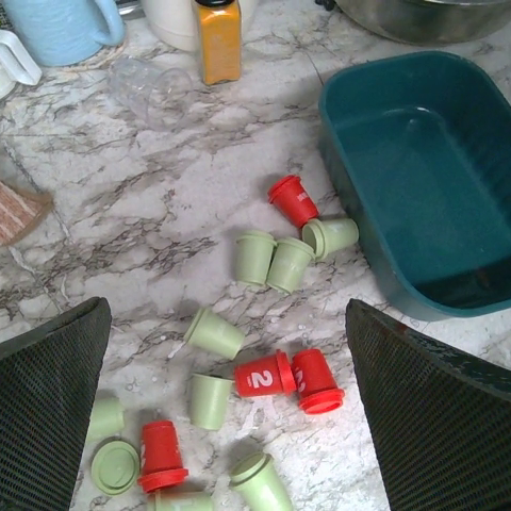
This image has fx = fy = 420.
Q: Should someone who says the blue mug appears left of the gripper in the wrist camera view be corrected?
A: No
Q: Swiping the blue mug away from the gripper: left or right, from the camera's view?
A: Left
